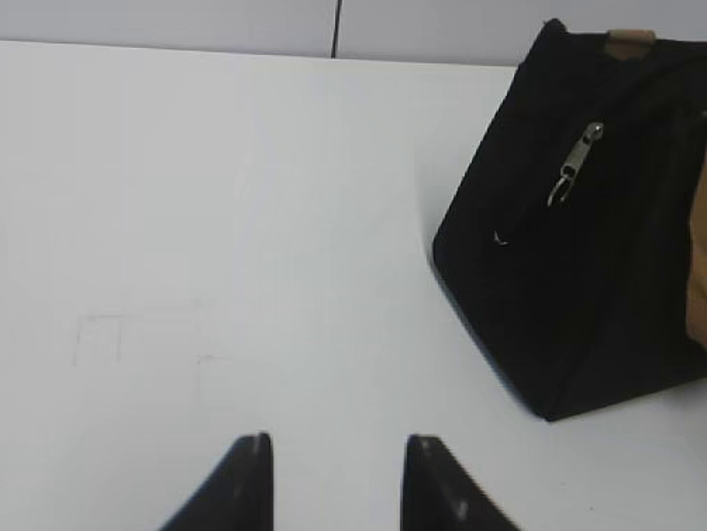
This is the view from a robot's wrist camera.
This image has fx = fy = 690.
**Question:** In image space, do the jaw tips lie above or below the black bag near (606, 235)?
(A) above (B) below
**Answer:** B

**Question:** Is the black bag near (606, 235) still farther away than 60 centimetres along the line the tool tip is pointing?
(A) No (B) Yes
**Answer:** A

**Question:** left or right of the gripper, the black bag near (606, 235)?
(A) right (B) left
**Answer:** A

